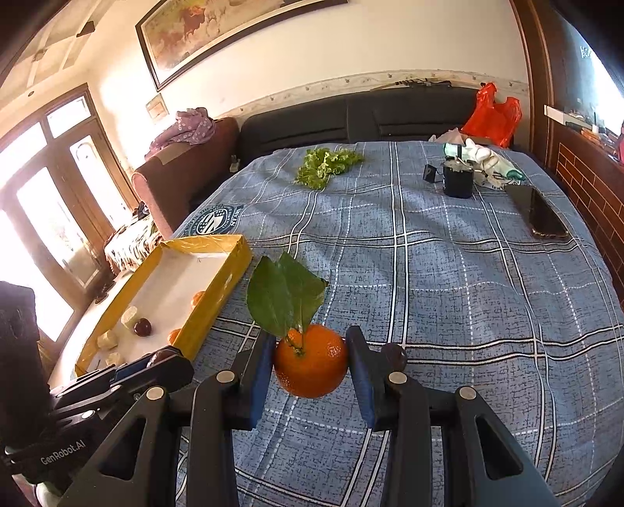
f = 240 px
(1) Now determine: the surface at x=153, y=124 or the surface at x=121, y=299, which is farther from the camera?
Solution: My answer is the surface at x=153, y=124.
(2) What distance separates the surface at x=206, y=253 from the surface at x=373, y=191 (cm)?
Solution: Looks like 31.1cm.
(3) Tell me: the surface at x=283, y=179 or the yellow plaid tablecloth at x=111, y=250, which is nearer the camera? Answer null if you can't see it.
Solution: null
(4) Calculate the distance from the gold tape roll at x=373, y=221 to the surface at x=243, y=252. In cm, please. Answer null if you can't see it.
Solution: null
